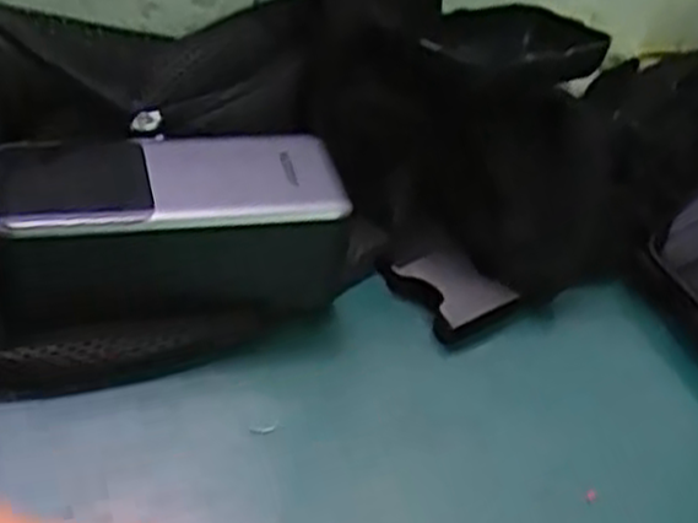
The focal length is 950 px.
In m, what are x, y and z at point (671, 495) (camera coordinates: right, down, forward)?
(0.113, 0.083, 0.346)

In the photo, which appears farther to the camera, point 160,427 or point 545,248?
point 545,248

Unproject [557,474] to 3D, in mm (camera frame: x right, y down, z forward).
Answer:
(74, 77, 348)

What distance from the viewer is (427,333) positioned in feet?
1.248

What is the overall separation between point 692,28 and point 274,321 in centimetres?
28.5

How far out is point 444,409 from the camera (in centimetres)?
36.0

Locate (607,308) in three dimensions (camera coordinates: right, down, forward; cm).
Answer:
(10.7, 2.0, 40.6)

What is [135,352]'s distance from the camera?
34.2cm

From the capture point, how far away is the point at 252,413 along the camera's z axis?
13.44 inches

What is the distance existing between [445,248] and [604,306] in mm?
72

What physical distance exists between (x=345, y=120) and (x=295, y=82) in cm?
2.6

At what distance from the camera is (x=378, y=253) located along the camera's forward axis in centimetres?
40.4

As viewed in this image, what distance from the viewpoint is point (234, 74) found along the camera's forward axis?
39.1 cm

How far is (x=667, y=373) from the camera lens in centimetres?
38.8

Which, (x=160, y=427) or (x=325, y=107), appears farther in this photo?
(x=325, y=107)

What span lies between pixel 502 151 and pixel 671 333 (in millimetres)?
105

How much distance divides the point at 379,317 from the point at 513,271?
57 millimetres

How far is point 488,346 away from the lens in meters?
0.380

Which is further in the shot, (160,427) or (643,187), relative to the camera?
(643,187)

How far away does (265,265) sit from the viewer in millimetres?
354

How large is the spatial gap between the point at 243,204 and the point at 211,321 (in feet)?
0.161
